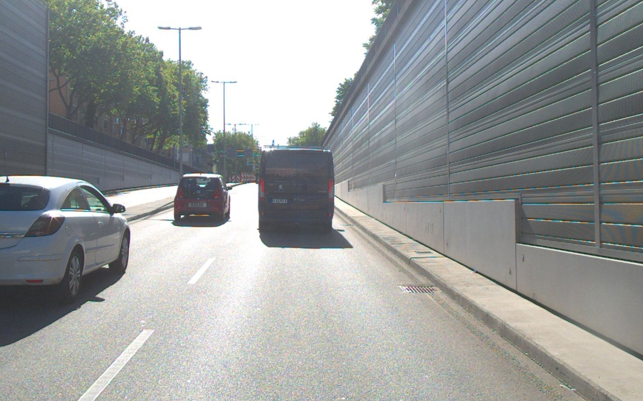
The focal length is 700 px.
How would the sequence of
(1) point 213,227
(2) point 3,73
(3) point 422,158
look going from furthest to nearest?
1. (1) point 213,227
2. (3) point 422,158
3. (2) point 3,73

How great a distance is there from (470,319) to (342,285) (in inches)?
100

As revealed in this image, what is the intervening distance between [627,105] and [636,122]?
172mm

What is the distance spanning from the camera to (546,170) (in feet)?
25.6

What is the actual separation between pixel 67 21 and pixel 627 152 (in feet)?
179

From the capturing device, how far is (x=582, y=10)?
679 centimetres

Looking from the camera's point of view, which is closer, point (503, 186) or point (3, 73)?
point (503, 186)

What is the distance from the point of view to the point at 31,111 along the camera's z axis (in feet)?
48.9

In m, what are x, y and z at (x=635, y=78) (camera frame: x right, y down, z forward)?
(2.54, -0.94, 5.74)

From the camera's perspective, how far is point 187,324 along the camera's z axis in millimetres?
7314

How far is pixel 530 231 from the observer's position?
8379mm

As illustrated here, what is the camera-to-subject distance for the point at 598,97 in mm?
6498

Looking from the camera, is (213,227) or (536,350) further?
(213,227)

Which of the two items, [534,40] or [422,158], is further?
[422,158]

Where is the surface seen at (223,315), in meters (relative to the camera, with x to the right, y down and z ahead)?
(-1.09, 1.22, 7.88)

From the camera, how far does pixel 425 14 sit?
47.5 ft

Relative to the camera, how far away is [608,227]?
6.36m

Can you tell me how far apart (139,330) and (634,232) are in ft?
15.1

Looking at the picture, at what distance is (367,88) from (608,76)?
1907cm

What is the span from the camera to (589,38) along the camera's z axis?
665 centimetres

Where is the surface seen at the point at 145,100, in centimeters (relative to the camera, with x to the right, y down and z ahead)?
(-1983, -1069, 7854)

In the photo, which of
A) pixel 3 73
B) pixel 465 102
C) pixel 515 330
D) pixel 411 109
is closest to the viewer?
pixel 515 330

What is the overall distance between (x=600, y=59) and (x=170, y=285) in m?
6.18
